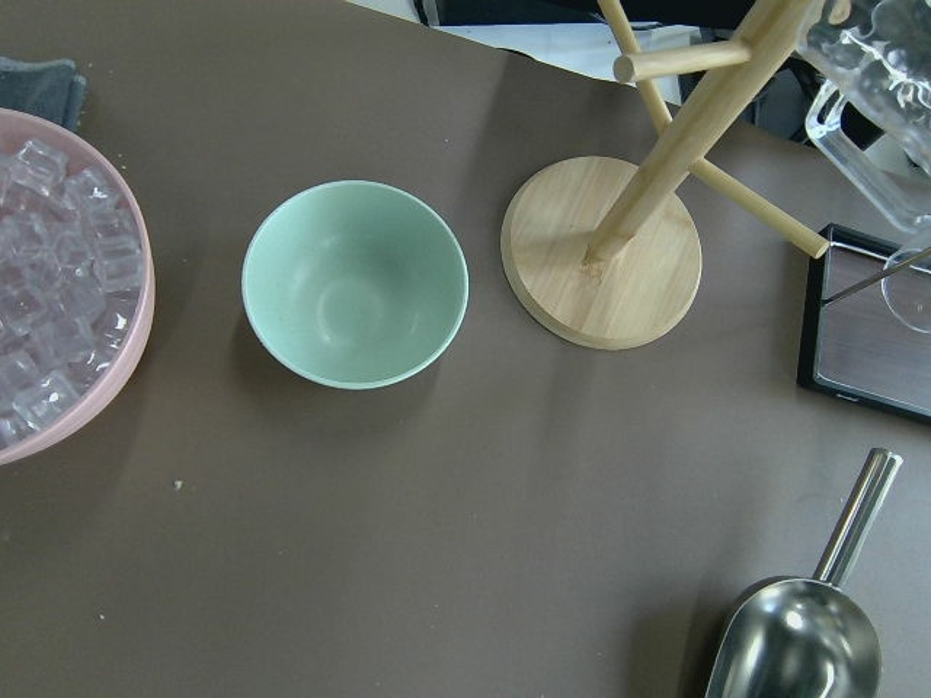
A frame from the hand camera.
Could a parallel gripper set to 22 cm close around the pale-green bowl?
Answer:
Yes
